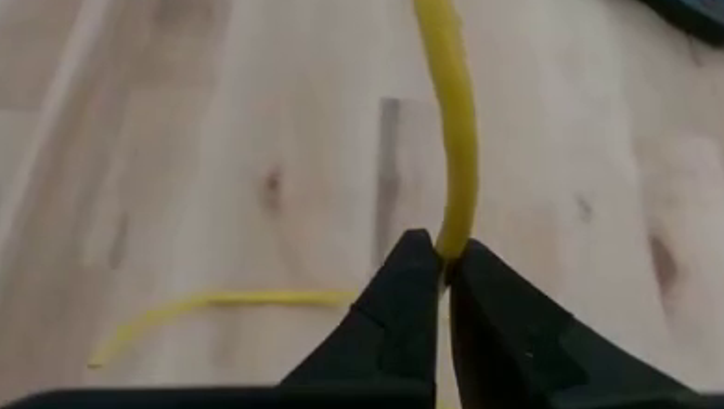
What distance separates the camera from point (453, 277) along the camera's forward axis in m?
0.093

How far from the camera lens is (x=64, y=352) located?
0.266 metres

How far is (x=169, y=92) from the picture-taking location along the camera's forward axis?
12.67 inches

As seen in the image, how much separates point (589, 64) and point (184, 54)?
225 mm

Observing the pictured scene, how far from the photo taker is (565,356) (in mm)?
65

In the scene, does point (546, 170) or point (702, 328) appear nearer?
point (702, 328)

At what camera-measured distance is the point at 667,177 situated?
295mm

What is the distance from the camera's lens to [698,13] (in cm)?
31.9

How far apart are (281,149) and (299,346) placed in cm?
9.8

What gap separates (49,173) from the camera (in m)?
0.303

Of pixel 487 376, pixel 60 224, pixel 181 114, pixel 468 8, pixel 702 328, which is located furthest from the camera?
pixel 468 8

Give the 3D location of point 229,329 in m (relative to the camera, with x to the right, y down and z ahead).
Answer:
(-0.057, 0.054, 0.269)

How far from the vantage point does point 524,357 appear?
0.067 meters

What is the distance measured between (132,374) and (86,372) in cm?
1.9

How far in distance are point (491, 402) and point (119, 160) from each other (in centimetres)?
26.9

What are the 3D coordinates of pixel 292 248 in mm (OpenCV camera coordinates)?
(-32, 20, 284)

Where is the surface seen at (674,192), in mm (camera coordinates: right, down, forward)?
(155, -6, 291)

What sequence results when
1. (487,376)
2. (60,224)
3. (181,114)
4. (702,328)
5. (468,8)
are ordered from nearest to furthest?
(487,376) < (702,328) < (60,224) < (181,114) < (468,8)

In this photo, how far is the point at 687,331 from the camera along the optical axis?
10.38 inches

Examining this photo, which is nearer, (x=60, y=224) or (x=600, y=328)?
(x=600, y=328)

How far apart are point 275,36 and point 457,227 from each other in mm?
263

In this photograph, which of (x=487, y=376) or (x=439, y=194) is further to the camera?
(x=439, y=194)

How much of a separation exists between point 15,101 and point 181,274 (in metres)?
0.139
